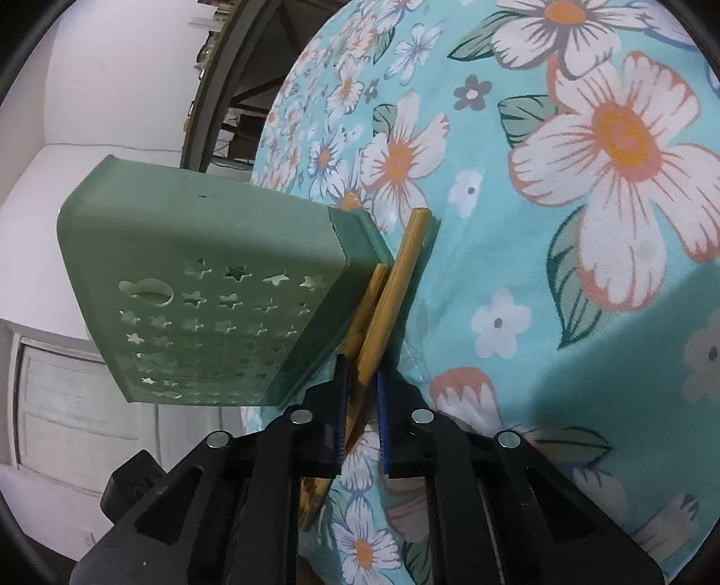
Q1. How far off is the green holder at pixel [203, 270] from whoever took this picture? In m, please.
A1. 0.091 metres

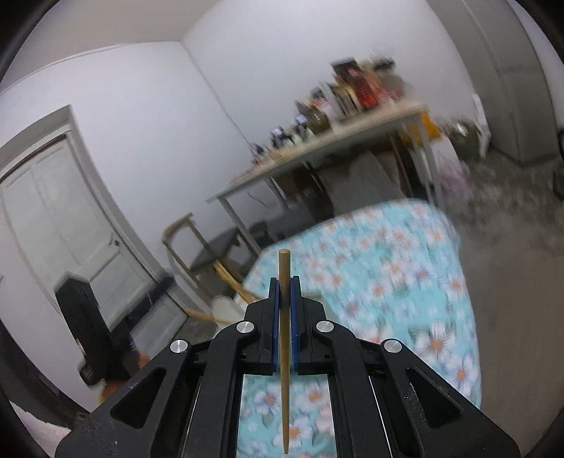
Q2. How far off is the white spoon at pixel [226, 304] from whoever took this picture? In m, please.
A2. 0.356 metres

